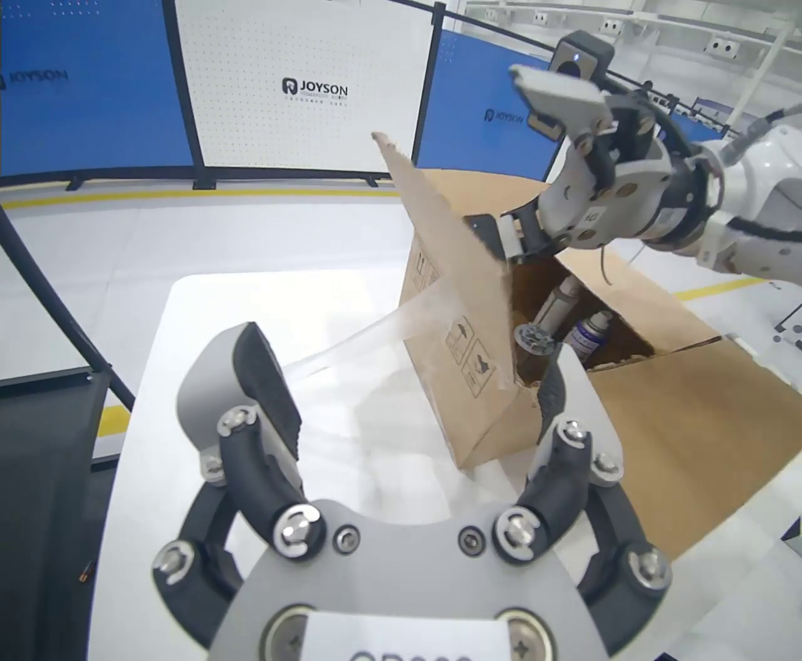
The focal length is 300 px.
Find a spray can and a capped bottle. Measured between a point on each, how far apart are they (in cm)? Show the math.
Spray can: pixel (588, 332), depth ≈ 38.5 cm
Capped bottle: pixel (554, 310), depth ≈ 44.7 cm
Offset in the image plane ≈ 3.5 cm
Depth offset = 44.7 − 38.5 = 6.2 cm
Total distance = √(offset in the image plane² + depth offset²) = √(3.5² + 6.2²) = 7.1 cm
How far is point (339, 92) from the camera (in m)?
1.832
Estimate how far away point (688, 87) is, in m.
3.995
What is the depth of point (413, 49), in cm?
179.9
